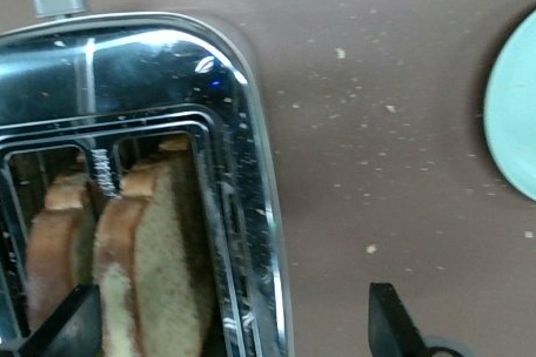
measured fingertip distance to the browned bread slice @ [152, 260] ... 2.2 inches.
